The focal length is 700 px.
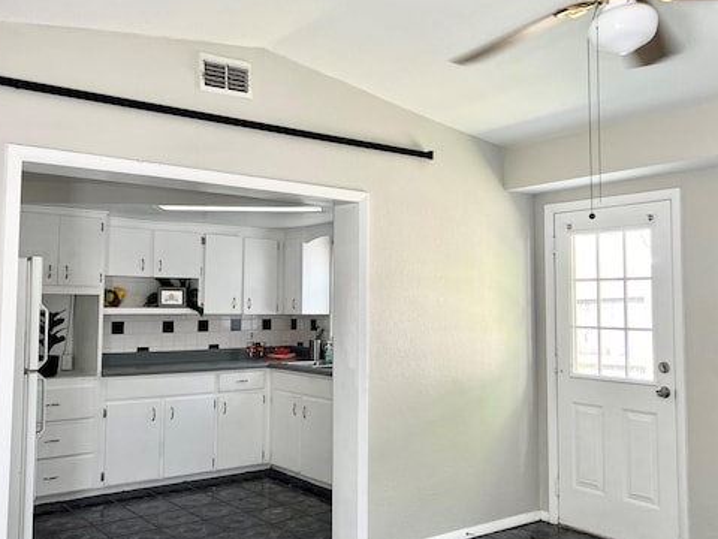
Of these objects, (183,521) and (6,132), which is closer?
(6,132)

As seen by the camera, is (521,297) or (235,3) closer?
(235,3)

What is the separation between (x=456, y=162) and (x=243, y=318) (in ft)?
9.92

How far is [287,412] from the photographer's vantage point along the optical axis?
574 cm

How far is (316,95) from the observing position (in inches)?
151

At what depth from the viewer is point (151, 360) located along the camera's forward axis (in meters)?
6.07

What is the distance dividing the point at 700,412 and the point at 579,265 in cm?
116

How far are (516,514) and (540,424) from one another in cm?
61

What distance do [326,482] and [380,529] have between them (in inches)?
55.6

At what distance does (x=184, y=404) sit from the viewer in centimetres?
551

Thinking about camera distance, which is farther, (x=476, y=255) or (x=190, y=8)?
(x=476, y=255)

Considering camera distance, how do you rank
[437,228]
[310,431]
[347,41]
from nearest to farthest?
[347,41], [437,228], [310,431]

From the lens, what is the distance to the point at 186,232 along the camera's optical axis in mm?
6019

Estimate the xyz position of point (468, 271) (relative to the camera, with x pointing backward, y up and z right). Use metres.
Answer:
(-4.50, -0.01, 0.70)

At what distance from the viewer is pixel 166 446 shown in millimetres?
5405

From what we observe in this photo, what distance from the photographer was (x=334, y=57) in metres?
3.64

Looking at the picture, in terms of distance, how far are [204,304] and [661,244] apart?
12.2 ft

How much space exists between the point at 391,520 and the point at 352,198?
1.85 metres

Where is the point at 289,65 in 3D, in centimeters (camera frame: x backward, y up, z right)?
(-372, 110, -37)

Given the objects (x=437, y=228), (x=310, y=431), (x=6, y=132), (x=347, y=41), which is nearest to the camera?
(x=6, y=132)

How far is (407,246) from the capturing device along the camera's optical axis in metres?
4.18

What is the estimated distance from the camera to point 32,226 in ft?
16.5

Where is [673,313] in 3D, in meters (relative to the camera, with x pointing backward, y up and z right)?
(-4.12, -0.25, 1.82)
